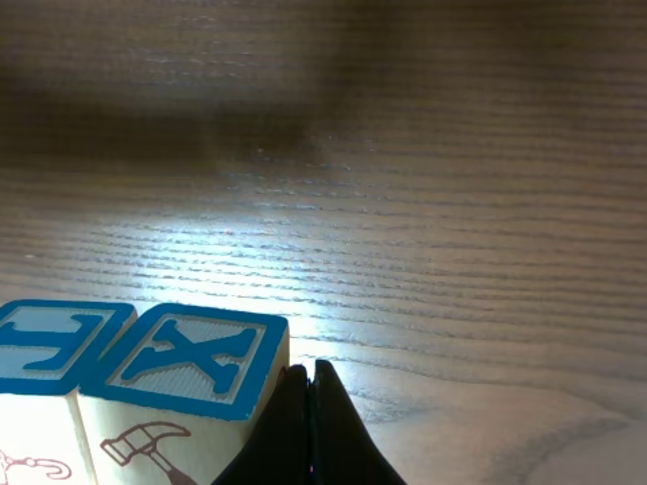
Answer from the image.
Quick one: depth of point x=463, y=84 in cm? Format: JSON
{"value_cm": 14.9}

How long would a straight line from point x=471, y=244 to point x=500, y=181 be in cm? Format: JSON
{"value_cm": 2.5}

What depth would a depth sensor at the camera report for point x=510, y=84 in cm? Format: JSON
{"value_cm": 14.9}

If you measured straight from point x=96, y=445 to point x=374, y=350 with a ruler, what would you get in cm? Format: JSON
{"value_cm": 11.5}

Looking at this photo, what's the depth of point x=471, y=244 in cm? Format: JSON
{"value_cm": 16.5}

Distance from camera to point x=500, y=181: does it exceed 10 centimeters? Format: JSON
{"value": true}

